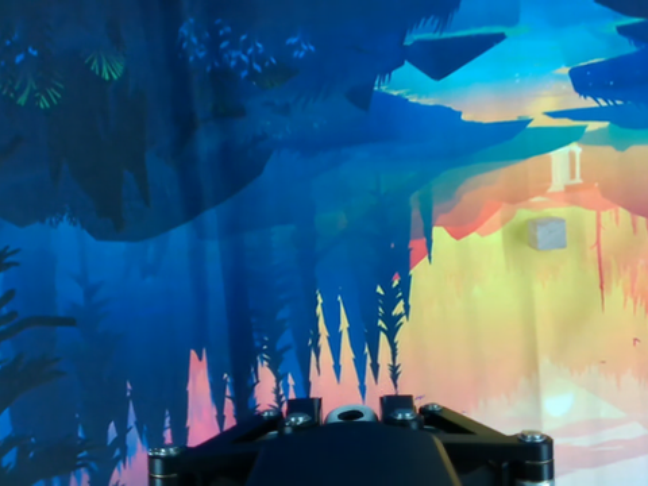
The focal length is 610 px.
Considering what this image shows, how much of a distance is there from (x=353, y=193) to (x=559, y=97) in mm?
175

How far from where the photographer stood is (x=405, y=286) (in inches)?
19.17

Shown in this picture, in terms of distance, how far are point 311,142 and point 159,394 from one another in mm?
240

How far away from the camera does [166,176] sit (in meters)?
0.480

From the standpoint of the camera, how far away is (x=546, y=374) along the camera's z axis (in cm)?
49.0

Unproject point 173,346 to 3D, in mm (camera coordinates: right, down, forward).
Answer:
(-122, 84, 500)

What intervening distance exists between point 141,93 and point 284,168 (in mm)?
120

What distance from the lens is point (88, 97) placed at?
473 millimetres

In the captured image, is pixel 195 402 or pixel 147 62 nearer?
pixel 147 62

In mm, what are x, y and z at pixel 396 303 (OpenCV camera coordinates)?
(58, 49, 489)

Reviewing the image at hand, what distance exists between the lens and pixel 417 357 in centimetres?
49.4

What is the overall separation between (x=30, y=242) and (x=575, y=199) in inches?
16.87

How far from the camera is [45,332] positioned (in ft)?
1.646

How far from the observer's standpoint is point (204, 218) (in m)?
0.484

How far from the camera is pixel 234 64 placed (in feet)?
1.533

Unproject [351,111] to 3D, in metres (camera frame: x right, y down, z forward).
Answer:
(0.021, -0.101, 0.470)

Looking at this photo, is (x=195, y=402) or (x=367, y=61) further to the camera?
(x=195, y=402)

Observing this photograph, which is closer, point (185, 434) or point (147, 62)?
point (147, 62)

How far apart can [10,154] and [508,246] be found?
1.286ft

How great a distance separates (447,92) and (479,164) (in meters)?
0.060

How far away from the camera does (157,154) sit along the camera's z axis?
0.478m
